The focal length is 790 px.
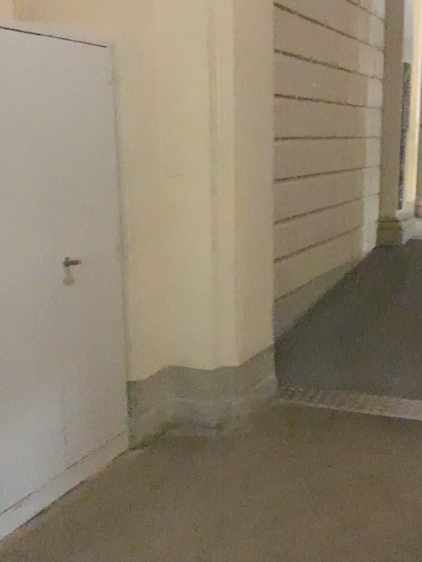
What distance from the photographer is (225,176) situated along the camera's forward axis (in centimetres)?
385

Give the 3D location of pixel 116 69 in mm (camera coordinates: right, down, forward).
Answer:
(-417, -947, 3609)

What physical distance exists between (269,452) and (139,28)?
207 cm

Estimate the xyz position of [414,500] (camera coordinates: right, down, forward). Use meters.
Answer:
(0.85, 0.92, 3.24)

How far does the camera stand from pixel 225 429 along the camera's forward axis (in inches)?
158

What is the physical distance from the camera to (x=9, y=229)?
2975mm

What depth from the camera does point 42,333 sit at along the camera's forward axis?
3.20 m

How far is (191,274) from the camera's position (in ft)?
13.0

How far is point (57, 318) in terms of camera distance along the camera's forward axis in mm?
3288

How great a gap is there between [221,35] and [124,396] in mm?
1773

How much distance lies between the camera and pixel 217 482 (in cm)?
347

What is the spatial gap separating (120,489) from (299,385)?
154 cm

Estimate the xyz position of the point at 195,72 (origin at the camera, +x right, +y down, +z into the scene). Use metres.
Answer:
(-0.07, -0.99, 3.82)

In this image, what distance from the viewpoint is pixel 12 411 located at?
3054 mm

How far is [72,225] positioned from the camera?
336 cm
